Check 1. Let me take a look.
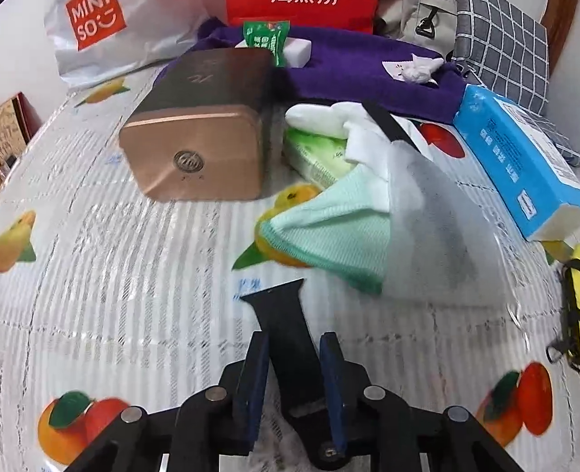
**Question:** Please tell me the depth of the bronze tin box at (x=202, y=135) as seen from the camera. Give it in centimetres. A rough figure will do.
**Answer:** Somewhere near 13 centimeters.

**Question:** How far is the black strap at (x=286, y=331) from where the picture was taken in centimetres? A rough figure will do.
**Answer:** Approximately 13 centimeters.

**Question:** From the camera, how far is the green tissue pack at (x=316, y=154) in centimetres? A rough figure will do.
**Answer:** About 17 centimeters from the camera.

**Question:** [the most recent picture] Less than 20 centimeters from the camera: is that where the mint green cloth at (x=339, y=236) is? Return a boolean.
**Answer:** True

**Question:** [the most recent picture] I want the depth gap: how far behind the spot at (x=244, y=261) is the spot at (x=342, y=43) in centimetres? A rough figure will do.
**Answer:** Something like 20 centimeters.

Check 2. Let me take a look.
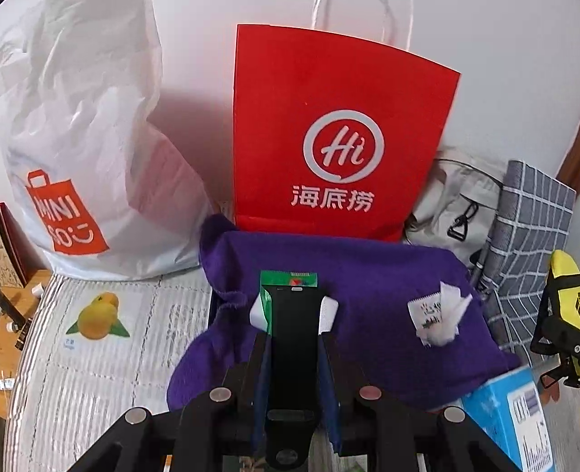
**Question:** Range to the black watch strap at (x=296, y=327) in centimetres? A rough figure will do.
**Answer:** It's roughly 11 centimeters from the lens.

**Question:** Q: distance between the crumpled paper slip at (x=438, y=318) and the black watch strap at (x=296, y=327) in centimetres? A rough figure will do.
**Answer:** I get 27 centimeters.

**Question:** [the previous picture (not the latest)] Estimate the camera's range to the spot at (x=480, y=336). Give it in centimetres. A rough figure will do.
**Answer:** Depth: 13 centimeters.

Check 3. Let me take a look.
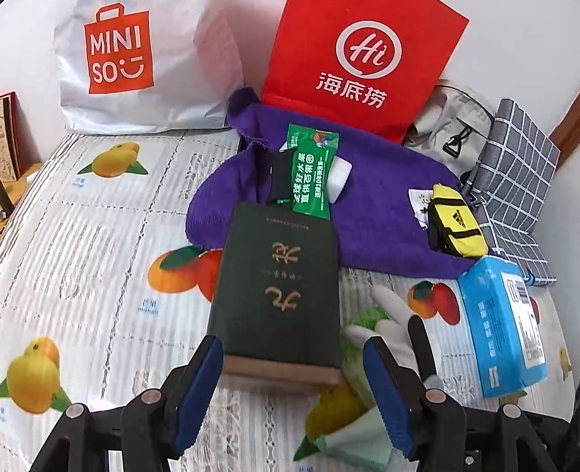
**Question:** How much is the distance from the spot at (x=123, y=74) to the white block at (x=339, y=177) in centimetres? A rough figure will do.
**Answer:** The distance is about 26 centimeters.

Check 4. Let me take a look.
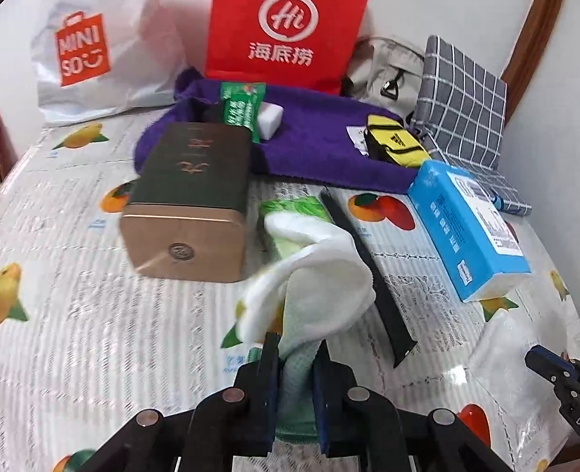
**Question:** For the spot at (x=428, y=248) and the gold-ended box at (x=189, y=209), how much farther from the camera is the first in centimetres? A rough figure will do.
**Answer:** 12 centimeters behind.

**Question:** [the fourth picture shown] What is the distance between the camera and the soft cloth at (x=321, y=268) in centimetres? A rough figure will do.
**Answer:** The soft cloth at (x=321, y=268) sits about 11 centimeters away.

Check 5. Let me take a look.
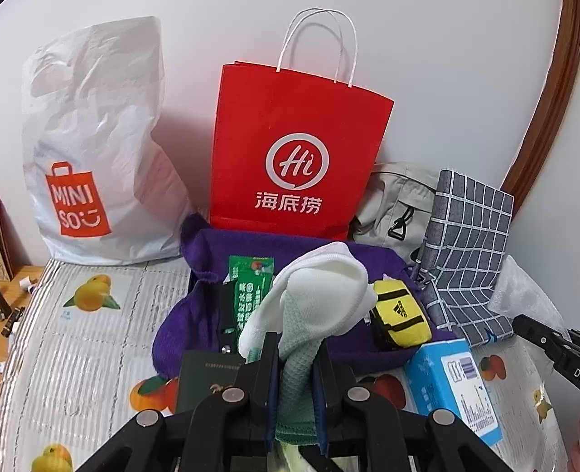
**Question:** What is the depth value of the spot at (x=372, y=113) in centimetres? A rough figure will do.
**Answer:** 34 centimeters.

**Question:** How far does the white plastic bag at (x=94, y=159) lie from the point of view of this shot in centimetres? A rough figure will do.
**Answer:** Its depth is about 23 centimeters.

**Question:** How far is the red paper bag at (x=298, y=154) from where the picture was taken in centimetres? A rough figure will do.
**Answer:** Somewhere near 36 centimeters.

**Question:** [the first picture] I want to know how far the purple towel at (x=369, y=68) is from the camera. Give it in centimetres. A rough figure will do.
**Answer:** I'd estimate 31 centimeters.

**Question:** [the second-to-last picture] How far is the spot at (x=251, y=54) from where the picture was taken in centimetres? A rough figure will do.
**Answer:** Roughly 36 centimeters.

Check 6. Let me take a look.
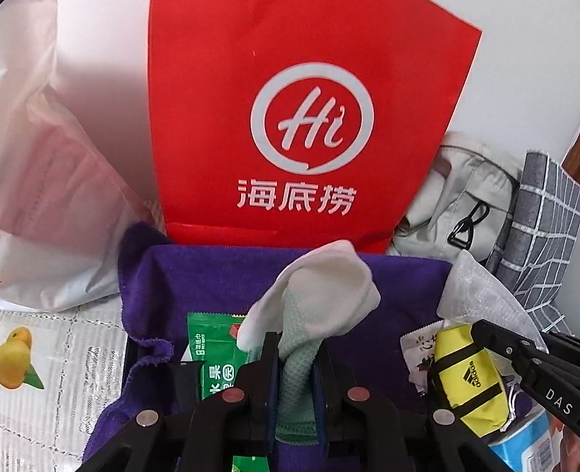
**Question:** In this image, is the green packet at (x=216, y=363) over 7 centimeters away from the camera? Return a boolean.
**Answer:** True

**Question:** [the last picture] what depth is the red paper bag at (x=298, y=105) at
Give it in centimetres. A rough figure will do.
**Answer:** The red paper bag at (x=298, y=105) sits about 17 centimeters away.

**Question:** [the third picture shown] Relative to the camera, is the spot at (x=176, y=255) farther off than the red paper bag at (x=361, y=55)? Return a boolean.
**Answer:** False

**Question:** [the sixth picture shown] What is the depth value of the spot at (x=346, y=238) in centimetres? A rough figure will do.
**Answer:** It's 26 centimeters away.

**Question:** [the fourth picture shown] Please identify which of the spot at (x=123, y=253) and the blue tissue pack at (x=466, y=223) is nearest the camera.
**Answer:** The spot at (x=123, y=253), it seems.

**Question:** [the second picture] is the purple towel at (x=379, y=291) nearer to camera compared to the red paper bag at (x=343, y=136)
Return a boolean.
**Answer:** False

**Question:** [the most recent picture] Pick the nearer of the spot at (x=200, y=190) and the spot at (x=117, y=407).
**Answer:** I'd say the spot at (x=117, y=407).

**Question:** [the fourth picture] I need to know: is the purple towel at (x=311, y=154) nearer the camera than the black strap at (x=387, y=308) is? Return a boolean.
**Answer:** False

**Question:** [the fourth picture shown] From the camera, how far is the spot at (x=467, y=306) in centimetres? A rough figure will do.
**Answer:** I'd estimate 23 centimeters.

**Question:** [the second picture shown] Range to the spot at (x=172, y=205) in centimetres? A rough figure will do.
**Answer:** Around 26 centimeters.

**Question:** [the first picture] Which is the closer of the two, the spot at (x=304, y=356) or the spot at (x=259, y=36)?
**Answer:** The spot at (x=304, y=356) is the nearer one.

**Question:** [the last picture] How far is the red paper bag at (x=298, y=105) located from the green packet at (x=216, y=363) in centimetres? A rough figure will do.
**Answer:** I'd say 17 centimeters.

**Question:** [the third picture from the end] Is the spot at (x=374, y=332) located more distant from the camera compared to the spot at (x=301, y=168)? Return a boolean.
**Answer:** False

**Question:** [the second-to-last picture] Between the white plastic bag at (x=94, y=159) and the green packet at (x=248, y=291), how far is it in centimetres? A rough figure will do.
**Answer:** 23 centimeters

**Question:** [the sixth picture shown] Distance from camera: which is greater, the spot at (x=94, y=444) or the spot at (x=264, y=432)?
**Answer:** The spot at (x=94, y=444) is further away.

